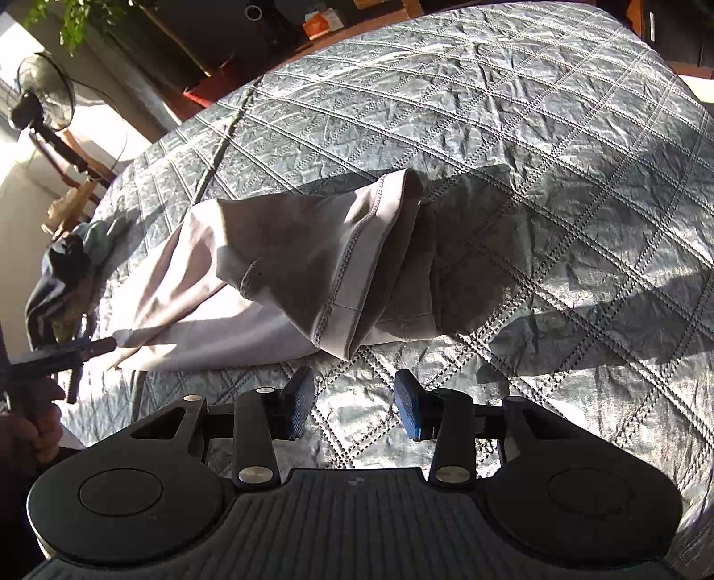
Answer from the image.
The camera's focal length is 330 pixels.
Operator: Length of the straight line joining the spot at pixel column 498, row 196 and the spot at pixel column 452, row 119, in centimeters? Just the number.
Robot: 10.6
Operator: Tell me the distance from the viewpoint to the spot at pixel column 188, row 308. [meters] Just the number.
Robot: 0.306
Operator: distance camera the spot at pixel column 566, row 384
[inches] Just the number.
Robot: 6.0
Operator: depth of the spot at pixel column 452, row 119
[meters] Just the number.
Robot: 0.264
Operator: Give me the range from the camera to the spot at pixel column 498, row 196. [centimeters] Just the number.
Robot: 21.4
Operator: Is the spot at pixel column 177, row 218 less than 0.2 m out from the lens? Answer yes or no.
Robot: no
